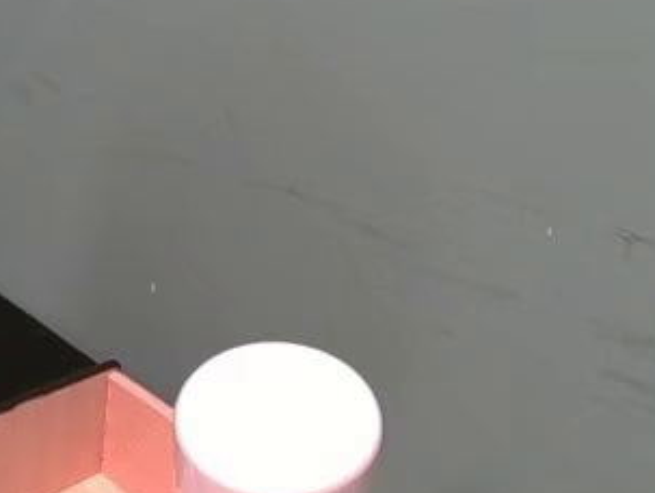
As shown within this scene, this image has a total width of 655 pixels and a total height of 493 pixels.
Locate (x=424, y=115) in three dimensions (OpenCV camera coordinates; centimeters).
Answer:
(4.4, -6.0, 40.6)

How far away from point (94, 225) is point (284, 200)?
0.572 ft

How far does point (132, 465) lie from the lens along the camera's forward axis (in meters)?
0.35

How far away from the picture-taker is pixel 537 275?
0.39 meters

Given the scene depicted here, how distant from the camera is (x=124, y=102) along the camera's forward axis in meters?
0.53

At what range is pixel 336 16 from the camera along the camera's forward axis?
0.42 meters

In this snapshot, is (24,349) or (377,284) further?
(24,349)

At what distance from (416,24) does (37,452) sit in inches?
9.88

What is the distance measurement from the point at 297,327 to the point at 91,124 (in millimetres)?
200

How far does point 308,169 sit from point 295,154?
0.01m

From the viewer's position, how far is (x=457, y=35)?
0.39 m

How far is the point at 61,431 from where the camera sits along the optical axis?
1.113 feet

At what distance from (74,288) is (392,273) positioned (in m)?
0.28

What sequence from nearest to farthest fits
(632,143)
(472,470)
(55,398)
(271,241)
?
(55,398), (632,143), (472,470), (271,241)

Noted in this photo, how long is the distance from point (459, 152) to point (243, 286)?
0.539ft

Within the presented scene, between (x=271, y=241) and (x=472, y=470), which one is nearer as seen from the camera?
(x=472, y=470)

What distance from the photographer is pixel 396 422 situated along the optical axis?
0.46 metres

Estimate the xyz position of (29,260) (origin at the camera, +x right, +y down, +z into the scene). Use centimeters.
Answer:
(-23.0, 1.1, 63.4)

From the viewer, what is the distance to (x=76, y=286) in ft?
1.98

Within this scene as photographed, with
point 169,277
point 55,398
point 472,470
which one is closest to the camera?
point 55,398

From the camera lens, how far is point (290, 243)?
0.47 metres

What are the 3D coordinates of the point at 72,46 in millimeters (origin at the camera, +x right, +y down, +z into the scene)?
(-167, -131, 546)

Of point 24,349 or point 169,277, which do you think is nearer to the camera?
point 169,277
